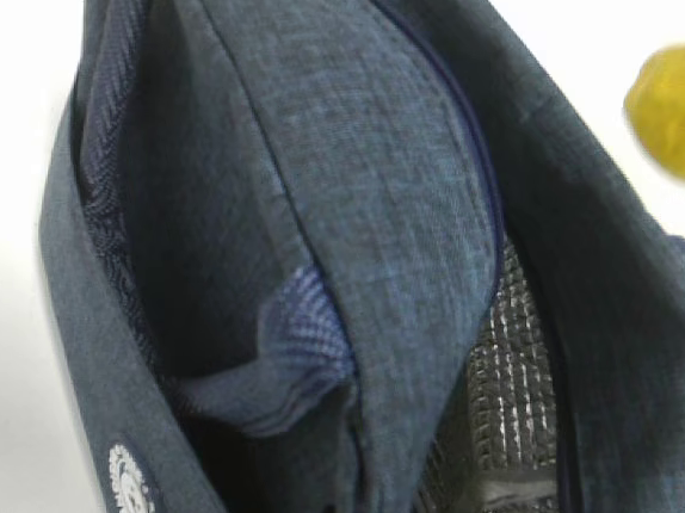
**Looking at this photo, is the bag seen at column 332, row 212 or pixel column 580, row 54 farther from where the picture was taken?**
pixel column 580, row 54

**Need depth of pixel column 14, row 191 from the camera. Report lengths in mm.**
I'd say 298 mm.

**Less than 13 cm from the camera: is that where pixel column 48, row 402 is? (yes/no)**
No.

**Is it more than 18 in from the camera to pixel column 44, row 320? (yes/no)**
No.

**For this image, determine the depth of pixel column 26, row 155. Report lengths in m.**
I'd say 0.310 m.

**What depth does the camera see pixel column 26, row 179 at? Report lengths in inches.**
Around 11.9 in.

